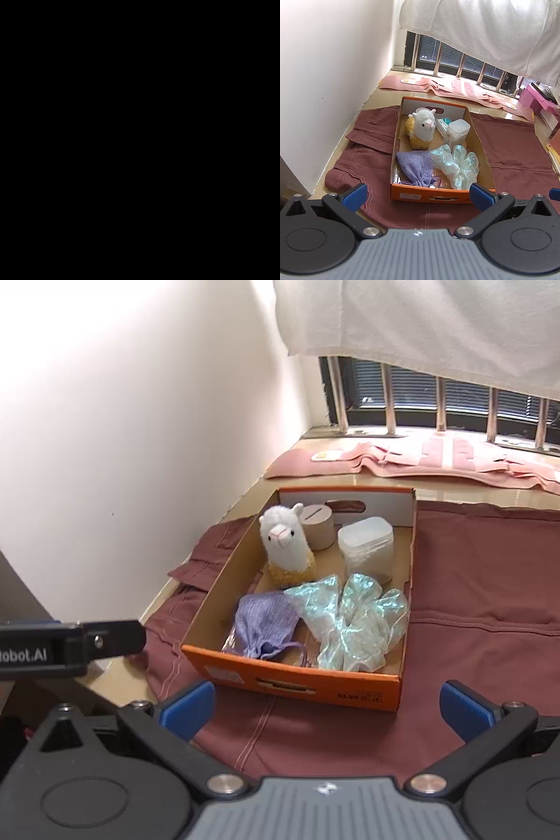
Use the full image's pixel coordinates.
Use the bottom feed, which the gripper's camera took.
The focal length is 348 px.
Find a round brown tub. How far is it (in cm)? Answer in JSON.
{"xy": [319, 525], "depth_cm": 48.9}
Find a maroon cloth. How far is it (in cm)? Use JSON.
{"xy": [538, 599], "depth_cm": 39.0}
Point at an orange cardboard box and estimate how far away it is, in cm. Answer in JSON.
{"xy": [291, 679], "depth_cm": 30.8}
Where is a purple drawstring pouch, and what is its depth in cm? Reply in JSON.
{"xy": [266, 625], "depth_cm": 38.0}
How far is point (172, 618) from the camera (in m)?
0.453
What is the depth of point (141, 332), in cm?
34.4
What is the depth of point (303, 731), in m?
0.329
